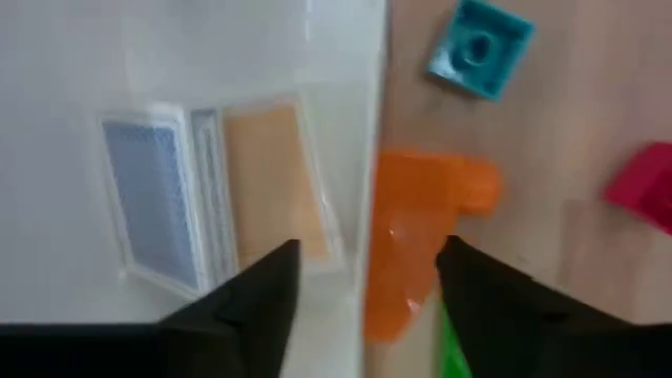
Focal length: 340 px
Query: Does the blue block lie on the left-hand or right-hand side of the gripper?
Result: right
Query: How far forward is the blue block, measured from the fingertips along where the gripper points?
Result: 5.5 centimetres
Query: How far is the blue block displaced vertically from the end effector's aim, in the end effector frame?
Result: up 6.4 centimetres
